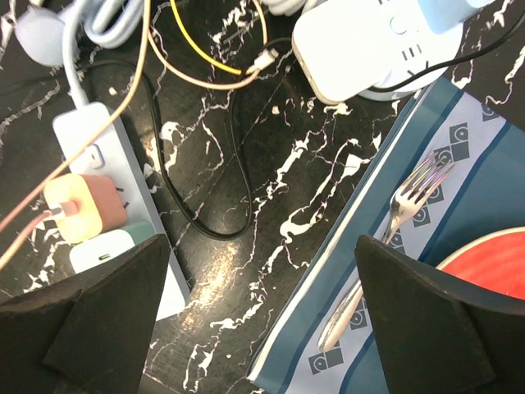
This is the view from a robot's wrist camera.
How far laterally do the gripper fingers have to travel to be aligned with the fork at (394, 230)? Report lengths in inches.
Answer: Right by 4.4in
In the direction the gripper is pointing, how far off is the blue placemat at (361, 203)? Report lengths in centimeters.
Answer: 9.4cm
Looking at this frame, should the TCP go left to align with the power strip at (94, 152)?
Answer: Yes
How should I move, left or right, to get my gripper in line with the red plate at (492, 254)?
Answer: Right
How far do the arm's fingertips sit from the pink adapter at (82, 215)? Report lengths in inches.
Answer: 5.0in
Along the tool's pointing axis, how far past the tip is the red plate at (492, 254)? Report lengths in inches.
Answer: 2.1in
